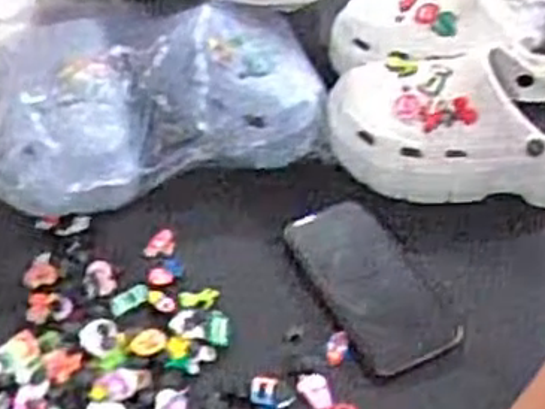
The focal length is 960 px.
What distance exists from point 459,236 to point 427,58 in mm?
159

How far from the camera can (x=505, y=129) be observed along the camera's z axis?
77.9 cm

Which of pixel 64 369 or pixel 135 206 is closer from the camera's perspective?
pixel 64 369

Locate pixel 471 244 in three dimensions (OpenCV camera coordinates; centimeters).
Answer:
(16.6, 3.3, 79.6)

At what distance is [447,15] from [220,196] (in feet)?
0.853

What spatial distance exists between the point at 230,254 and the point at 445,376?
19.9cm

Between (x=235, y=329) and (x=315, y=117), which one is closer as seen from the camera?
(x=235, y=329)

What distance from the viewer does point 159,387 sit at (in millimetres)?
708

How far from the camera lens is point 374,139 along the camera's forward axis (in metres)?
0.805

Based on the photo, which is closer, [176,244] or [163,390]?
[163,390]

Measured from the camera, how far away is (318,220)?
2.645 feet

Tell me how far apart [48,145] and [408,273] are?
0.306 m

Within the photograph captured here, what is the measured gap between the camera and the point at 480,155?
0.790 metres

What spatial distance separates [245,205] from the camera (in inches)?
32.01

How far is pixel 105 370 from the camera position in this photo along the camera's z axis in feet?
2.354

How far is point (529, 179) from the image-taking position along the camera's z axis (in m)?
0.802

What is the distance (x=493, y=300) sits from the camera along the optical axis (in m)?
0.745

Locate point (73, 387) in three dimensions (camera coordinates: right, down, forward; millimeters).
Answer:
(-147, 135, 708)

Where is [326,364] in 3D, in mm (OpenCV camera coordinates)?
(41, 122, 726)

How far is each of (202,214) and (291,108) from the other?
0.119 m

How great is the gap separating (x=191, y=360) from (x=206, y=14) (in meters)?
0.298
